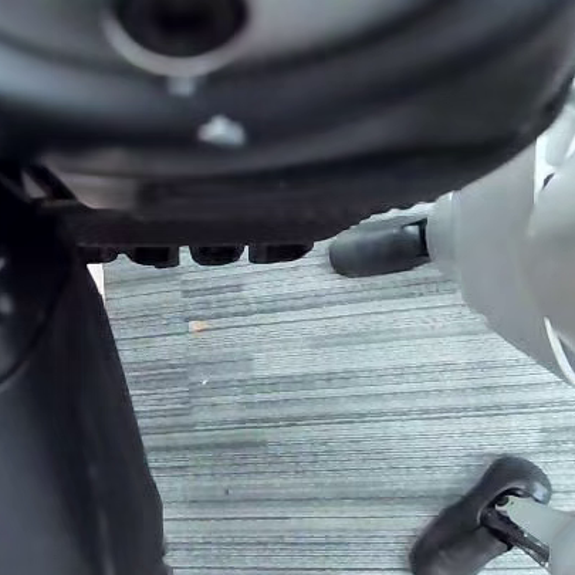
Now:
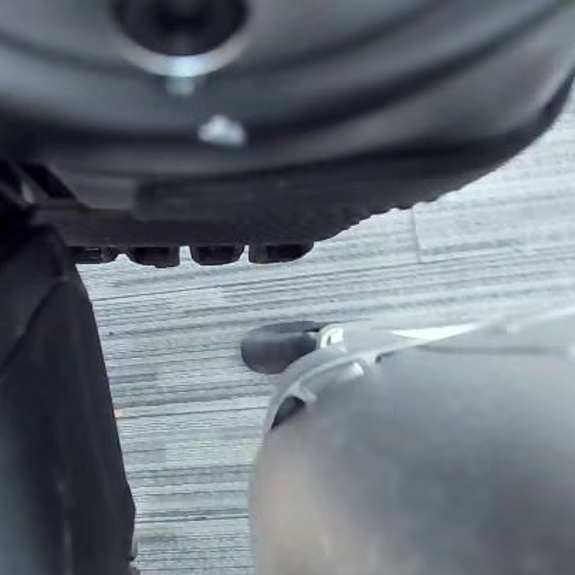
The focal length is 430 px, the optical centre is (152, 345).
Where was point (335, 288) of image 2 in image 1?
hidden
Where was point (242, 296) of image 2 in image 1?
hidden
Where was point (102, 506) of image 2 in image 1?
on the gripper
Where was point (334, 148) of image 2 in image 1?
on the gripper
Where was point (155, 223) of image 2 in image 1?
on the gripper
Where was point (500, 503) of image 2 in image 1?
out of view
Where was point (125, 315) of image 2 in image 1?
hidden
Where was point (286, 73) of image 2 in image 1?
on the gripper
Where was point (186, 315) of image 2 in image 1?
hidden
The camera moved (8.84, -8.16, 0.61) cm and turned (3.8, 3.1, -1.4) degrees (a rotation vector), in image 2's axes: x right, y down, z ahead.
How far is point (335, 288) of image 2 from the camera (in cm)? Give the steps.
Match in image 1: hidden, so can't triangulate
Estimated depth ≈ 57.1 cm
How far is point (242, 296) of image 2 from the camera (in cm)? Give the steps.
Match in image 1: hidden, so can't triangulate
Estimated depth ≈ 59.1 cm
